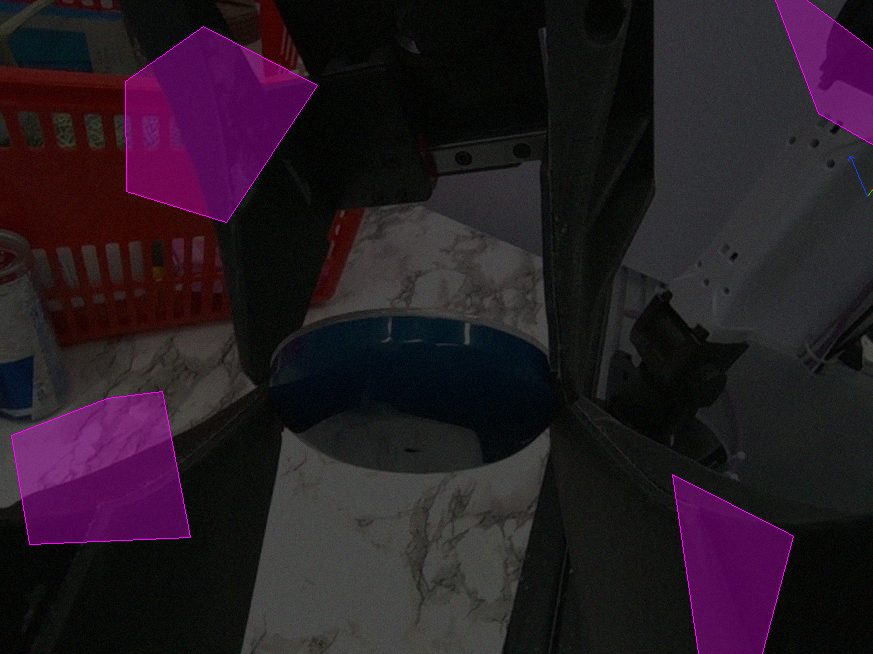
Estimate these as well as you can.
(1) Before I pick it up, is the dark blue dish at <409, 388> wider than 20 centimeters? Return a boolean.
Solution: false
